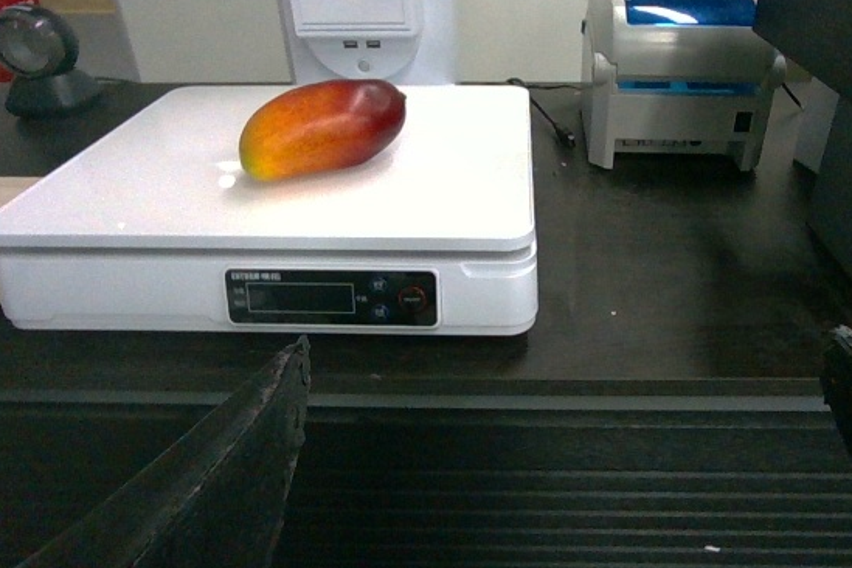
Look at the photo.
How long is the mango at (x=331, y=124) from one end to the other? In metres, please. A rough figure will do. 0.11
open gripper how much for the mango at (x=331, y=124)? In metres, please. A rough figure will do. 0.06
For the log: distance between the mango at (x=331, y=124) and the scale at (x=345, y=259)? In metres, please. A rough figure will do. 0.10
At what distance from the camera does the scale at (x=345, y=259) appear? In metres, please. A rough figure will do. 0.38
